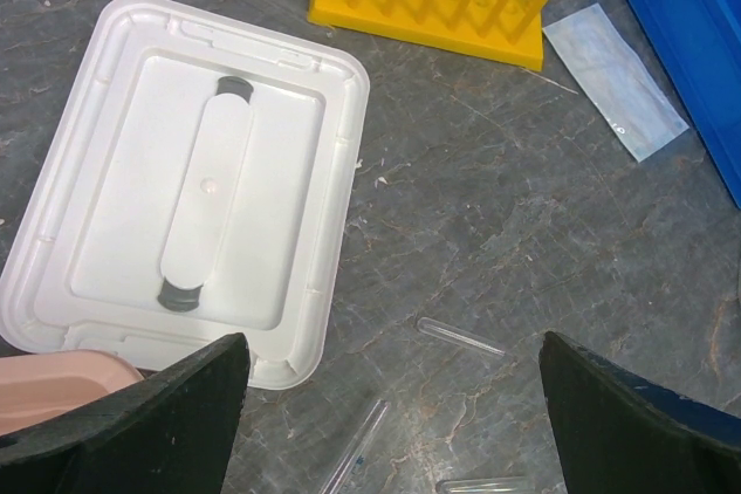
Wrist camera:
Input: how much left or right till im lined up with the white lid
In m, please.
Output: The off-center distance of the white lid from the gripper centerline is 0.157 meters left.
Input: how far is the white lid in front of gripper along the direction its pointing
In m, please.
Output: The gripper's remaining advance to be level with the white lid is 0.227 meters.
